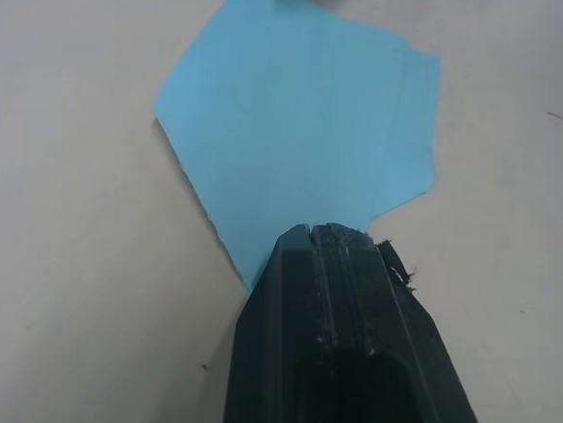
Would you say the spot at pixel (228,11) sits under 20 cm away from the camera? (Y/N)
Y

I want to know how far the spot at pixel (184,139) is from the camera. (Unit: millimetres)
104 mm or so.

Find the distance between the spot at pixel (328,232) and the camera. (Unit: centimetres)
The camera is 8 cm from the spot at pixel (328,232).

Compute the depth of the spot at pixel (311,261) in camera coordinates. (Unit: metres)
Close to 0.07 m.

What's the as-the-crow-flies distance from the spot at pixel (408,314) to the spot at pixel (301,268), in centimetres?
My estimate is 2 cm.

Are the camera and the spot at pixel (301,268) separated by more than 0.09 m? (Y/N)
N

